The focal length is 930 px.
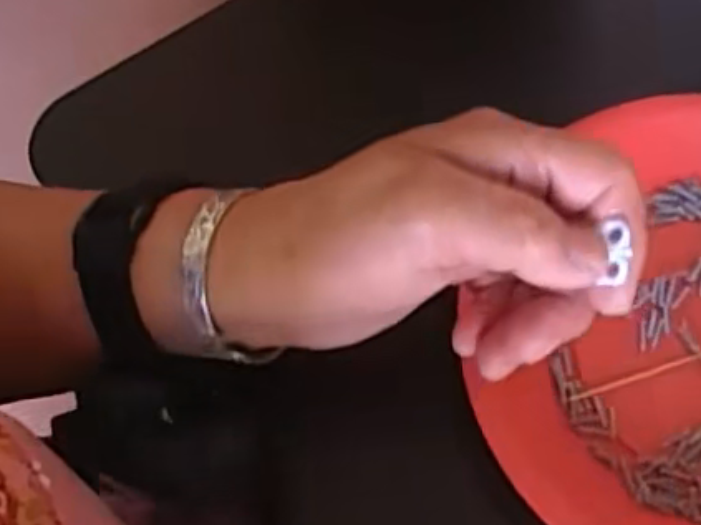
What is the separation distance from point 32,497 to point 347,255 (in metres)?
0.106

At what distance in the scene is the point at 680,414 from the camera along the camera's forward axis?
0.340m

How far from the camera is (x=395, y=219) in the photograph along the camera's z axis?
9.51 inches

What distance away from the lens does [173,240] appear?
0.917 feet

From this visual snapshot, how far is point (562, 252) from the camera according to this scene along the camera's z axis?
25.2cm

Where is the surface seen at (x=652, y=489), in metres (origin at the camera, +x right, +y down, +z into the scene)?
(0.110, 0.082, 0.329)

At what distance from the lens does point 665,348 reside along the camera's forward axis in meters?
0.350

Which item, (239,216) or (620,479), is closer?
(239,216)

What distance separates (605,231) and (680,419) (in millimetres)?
114

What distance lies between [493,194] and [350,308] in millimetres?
52

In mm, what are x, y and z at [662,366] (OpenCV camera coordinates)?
(120, 40, 348)

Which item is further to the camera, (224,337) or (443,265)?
(224,337)

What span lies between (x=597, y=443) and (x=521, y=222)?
12.8 cm

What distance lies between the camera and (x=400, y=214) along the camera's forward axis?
0.242m

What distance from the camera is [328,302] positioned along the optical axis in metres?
0.262

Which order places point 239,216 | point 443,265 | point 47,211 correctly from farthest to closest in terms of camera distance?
point 47,211, point 239,216, point 443,265

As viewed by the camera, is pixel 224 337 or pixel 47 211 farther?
pixel 47 211

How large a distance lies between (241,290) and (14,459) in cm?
7.5

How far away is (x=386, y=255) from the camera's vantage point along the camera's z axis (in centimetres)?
24.5

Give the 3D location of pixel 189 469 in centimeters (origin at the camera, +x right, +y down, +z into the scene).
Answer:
(-4.9, 6.4, 29.6)

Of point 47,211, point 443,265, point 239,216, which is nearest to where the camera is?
point 443,265

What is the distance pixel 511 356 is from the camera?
0.918 ft
